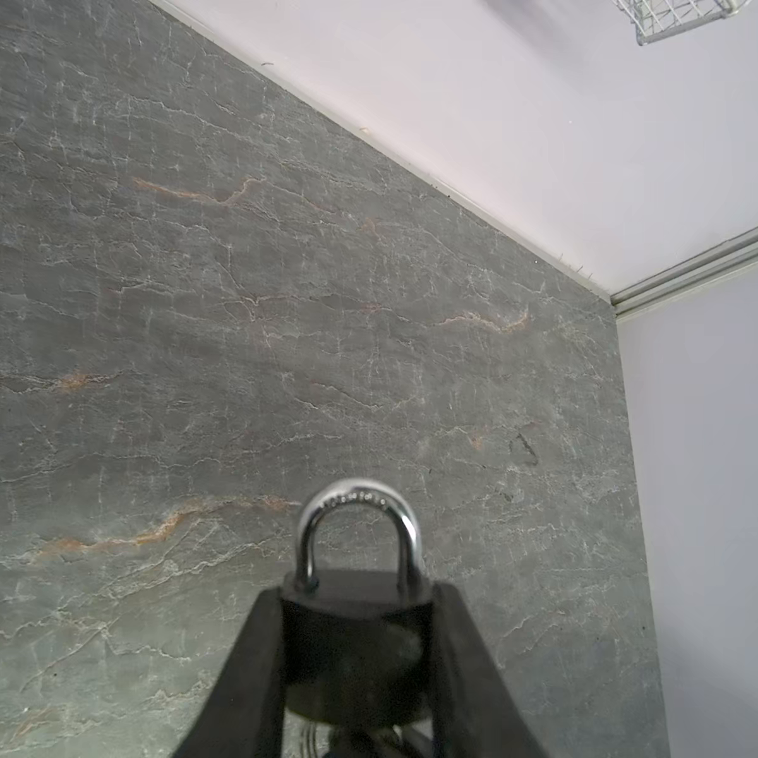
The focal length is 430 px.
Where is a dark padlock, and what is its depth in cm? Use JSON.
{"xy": [355, 627], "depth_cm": 8.4}
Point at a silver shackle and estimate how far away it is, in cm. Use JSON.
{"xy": [367, 493], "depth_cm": 9.0}
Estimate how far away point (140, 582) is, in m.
0.281
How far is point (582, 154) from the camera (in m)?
0.538
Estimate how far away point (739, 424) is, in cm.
55.8
